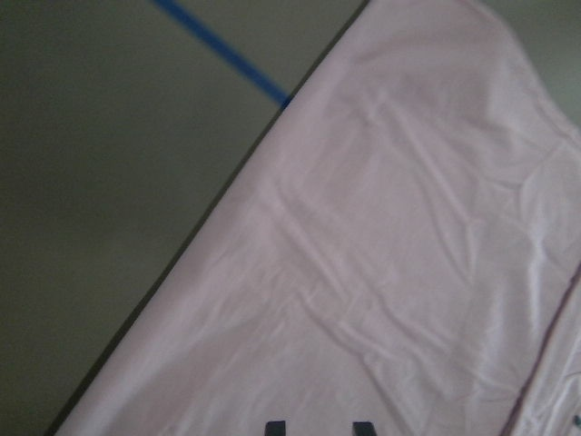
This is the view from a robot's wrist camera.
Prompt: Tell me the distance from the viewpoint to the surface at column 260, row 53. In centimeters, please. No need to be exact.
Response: Approximately 29 cm.

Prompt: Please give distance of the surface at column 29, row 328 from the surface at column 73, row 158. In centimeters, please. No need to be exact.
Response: It's about 10 cm.

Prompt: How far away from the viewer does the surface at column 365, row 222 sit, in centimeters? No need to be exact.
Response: 31 cm from the camera.

